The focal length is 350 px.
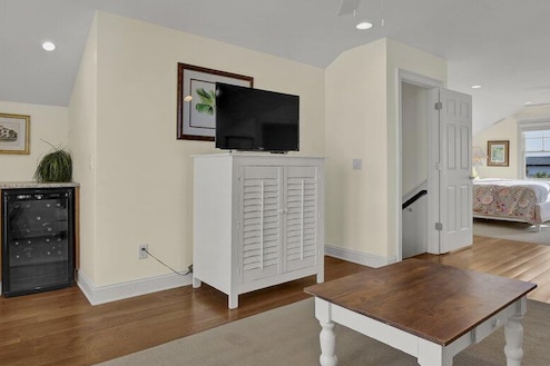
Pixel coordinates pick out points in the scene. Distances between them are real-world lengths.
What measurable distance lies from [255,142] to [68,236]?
6.17ft

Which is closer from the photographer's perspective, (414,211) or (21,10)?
(21,10)

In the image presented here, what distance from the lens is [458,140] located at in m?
4.70

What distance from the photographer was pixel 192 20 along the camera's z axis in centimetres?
301

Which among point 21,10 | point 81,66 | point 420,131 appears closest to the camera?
point 21,10

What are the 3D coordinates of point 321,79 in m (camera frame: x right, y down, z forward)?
(0.56, -1.28, 4.29)

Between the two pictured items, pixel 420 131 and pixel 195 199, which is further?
pixel 420 131

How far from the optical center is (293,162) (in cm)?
303

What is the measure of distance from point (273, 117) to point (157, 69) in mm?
1109

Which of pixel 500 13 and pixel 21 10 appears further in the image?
pixel 500 13

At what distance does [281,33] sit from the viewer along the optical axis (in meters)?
3.46

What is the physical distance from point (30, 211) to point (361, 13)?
351cm

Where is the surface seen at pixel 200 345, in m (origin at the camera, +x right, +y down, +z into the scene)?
(-0.45, 0.97, 2.16)

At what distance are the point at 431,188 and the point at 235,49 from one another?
2958 millimetres

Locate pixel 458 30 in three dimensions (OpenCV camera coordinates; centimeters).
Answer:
(198, -166, 379)

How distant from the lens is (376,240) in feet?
12.7

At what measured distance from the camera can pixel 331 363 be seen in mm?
1815

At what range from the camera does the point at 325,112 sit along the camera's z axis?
4357 mm

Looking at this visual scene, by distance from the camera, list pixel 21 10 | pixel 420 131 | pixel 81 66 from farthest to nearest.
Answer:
pixel 420 131
pixel 81 66
pixel 21 10

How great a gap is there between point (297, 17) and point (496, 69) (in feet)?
12.0

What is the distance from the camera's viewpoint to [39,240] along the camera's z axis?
120 inches

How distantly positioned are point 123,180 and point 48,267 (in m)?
1.10

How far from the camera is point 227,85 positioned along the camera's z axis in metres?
2.92
